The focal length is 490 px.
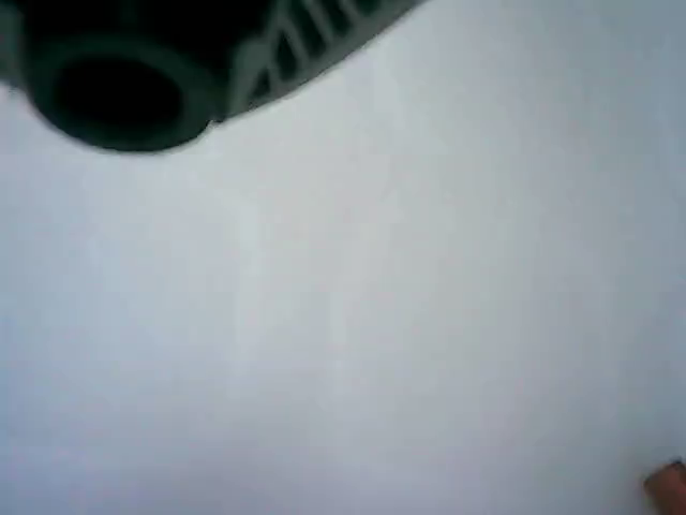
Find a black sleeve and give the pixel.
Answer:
[117,97]

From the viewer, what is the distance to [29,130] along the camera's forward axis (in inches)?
7.85
